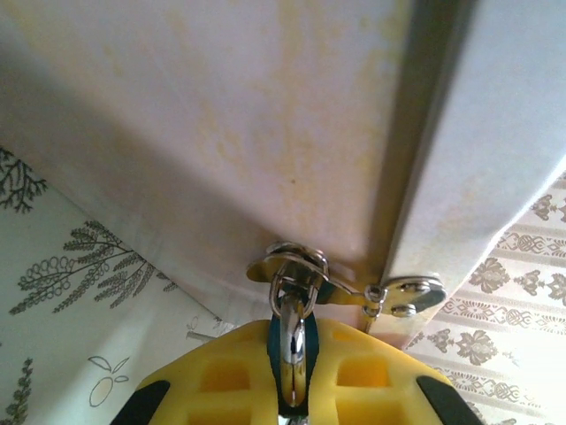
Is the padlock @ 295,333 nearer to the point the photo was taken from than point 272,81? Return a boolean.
false

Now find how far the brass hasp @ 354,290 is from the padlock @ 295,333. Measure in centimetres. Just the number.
2.4

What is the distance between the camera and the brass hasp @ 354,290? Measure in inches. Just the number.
3.5

